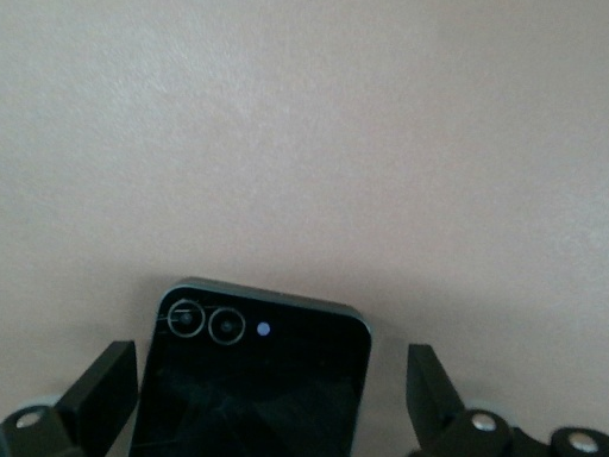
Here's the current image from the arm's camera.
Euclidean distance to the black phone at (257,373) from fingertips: 1.5 cm
